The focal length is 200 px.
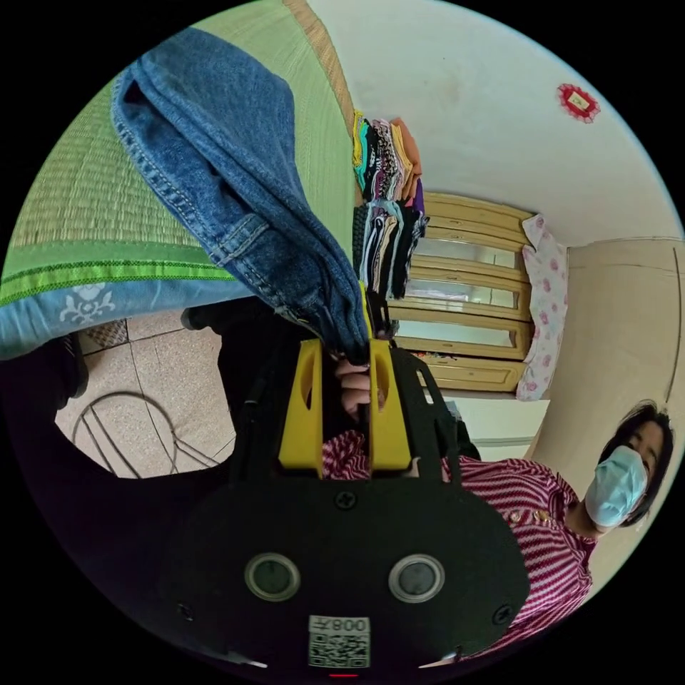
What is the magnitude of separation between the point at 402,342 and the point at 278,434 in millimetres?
1894

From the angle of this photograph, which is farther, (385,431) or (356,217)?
(356,217)

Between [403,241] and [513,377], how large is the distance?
69.88 inches

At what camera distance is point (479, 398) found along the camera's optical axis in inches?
67.03

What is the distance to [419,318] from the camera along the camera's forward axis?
1712mm

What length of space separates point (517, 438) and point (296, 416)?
9.431 ft

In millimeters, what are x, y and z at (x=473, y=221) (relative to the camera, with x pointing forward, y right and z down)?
(1288, 1082, -1091)

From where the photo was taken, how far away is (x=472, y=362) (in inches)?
64.72

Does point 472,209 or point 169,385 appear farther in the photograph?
point 472,209

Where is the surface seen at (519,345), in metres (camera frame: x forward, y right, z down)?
(1.444, 1.611, -0.045)

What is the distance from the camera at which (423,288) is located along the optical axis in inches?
65.90

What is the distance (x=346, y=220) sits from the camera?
2.258 ft

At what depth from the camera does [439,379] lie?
1803mm

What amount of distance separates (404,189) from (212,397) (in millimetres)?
1358

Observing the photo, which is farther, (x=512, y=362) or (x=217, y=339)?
(x=512, y=362)

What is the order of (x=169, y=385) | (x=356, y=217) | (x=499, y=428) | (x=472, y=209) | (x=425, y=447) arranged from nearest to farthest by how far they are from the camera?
(x=425, y=447) < (x=169, y=385) < (x=356, y=217) < (x=472, y=209) < (x=499, y=428)

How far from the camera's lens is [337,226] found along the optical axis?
598 millimetres

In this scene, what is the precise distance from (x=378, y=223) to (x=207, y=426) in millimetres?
1159

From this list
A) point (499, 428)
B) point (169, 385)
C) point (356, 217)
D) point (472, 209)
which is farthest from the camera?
point (499, 428)

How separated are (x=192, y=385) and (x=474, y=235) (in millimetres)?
2139

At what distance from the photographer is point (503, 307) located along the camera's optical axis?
57.79 inches

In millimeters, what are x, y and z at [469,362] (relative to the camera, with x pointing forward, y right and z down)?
(1649, 1138, 105)

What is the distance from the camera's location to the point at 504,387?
162.6 centimetres
